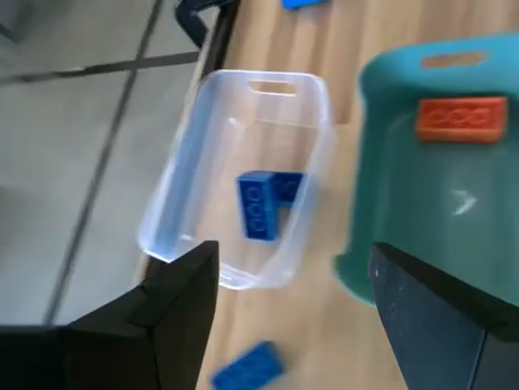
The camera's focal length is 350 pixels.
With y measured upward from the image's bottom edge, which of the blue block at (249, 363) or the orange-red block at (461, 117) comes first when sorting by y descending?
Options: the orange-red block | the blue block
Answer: the orange-red block
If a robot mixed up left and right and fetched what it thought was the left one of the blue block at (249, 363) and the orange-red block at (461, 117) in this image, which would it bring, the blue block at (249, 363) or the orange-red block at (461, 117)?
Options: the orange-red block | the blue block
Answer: the orange-red block
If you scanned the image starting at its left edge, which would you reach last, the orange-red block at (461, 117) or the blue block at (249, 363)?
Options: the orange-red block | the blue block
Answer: the orange-red block
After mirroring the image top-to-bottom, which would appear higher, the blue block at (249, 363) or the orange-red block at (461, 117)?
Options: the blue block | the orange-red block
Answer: the blue block
